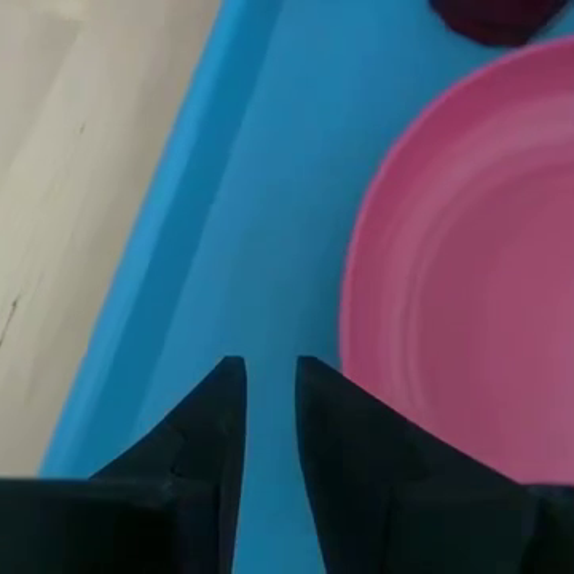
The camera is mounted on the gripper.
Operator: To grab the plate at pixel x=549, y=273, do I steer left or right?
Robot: right
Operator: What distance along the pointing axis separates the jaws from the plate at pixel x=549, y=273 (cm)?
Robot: 9.8cm
